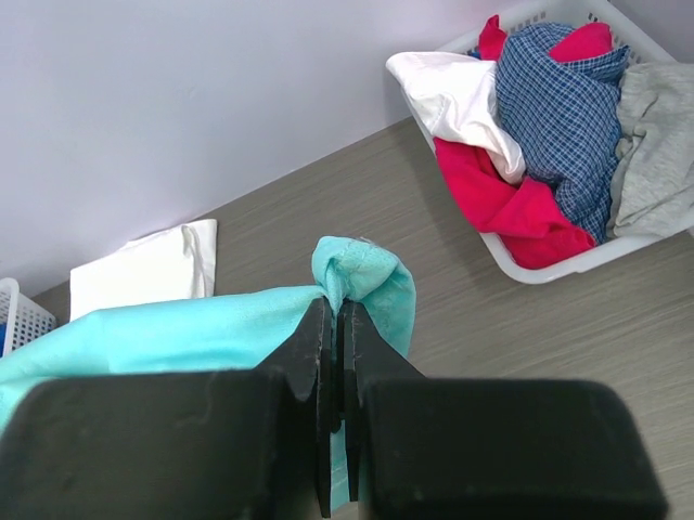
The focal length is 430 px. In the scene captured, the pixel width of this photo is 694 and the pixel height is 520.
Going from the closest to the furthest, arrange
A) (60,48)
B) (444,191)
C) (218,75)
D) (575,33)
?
(575,33), (60,48), (218,75), (444,191)

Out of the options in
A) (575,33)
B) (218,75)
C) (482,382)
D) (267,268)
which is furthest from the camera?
(267,268)

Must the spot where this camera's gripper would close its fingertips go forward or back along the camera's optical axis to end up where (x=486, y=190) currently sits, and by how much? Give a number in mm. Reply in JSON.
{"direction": "forward", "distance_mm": 307}

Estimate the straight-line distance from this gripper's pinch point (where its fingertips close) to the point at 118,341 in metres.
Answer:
0.084

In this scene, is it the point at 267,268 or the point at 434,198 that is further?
the point at 267,268

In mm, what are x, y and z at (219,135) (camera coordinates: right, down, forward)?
(-185, -177, 606)

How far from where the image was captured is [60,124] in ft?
1.715

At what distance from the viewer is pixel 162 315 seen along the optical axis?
157 mm

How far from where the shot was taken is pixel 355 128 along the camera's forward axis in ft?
2.178

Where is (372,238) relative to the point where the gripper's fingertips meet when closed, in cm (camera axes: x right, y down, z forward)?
(3.7, -4.8, 46.3)

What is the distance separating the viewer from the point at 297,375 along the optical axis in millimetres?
80

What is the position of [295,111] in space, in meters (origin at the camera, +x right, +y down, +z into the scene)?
(-0.076, -0.212, 0.605)

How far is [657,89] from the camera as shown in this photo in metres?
0.390

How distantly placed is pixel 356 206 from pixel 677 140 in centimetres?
39.0

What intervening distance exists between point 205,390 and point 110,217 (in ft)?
2.484

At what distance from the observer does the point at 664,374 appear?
1.436 feet

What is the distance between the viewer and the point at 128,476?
30 millimetres

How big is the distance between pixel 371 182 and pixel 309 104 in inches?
5.71

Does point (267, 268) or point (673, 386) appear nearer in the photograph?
point (673, 386)

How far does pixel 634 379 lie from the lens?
0.444 meters

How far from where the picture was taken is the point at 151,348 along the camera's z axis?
15.5 cm

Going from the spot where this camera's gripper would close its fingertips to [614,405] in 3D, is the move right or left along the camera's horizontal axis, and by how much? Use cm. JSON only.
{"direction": "right", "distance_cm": 2.4}

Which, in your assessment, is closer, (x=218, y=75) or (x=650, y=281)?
(x=650, y=281)

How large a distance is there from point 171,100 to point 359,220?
29.7 centimetres

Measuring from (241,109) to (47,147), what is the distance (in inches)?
10.04

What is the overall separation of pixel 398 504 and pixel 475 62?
544 millimetres

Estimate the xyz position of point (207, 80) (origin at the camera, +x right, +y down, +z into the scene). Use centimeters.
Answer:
(-17.7, -22.4, 52.8)
